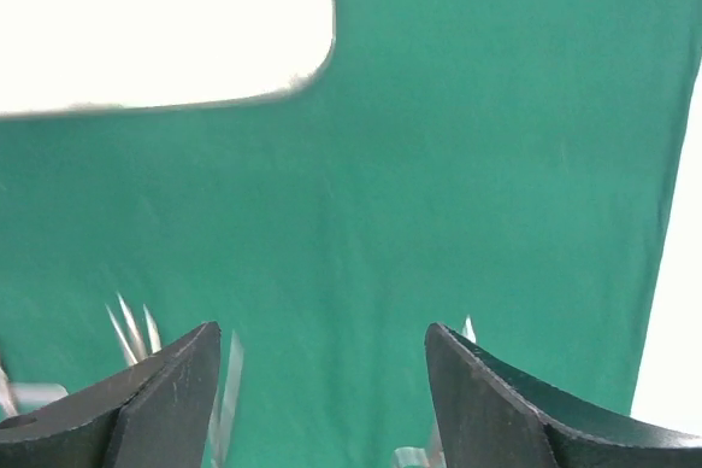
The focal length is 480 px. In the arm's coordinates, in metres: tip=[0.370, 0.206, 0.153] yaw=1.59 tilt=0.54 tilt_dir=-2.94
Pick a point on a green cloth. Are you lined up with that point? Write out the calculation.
Green cloth: at (476, 161)
Where the gripper would land: (350, 228)
Error right in the image ≈ 0.069 m
Error up in the image ≈ 0.040 m
Image right, in the arm's axes = (cos(yaw), sin(yaw)) = (cos(1.59), sin(1.59)) = (-0.019, 1.000)
Image up, in the arm's axes = (-sin(yaw), cos(yaw)) = (-1.000, -0.019)
Move = error right × image right + error up × image up = 0.069 × (-0.019, 1.000) + 0.040 × (-1.000, -0.019) = (-0.041, 0.068) m
Target = tip + move = (0.370, 0.206) + (-0.041, 0.068) = (0.329, 0.274) m
Length of the move = √((-0.041)² + 0.068²) = 0.079 m
Lined up (within 0.02 m)? 0.079 ≥ 0.02, so no
